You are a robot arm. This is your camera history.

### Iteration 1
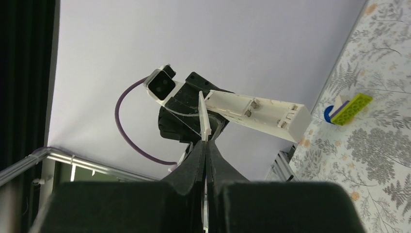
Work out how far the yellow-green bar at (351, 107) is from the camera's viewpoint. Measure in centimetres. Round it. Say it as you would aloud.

forty-nine centimetres


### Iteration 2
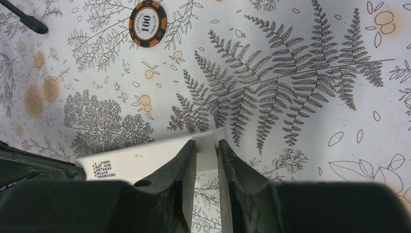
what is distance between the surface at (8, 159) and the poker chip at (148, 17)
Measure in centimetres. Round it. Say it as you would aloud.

seventeen centimetres

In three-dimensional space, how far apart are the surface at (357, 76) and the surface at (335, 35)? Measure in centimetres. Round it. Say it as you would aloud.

three centimetres

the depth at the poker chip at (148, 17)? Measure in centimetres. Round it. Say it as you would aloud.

eighteen centimetres

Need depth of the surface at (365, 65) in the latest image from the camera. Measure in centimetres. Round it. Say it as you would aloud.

thirteen centimetres

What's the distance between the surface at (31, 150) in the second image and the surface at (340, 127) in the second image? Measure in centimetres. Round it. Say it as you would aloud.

thirty-six centimetres

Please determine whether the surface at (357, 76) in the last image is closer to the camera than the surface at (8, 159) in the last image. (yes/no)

yes

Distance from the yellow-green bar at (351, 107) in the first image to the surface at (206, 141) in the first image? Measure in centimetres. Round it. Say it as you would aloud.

forty-nine centimetres

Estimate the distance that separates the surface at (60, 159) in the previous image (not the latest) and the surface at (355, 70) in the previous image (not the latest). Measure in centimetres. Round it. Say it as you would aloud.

one hundred ten centimetres

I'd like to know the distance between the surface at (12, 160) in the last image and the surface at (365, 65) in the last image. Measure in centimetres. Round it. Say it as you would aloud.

twenty-seven centimetres

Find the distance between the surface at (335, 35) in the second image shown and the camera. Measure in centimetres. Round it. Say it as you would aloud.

thirteen centimetres

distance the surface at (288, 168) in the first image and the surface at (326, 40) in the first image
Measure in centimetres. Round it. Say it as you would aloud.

forty-five centimetres

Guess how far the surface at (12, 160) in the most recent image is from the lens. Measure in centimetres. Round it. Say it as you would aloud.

eighteen centimetres

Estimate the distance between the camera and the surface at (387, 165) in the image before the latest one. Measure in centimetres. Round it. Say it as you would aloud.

thirty-eight centimetres

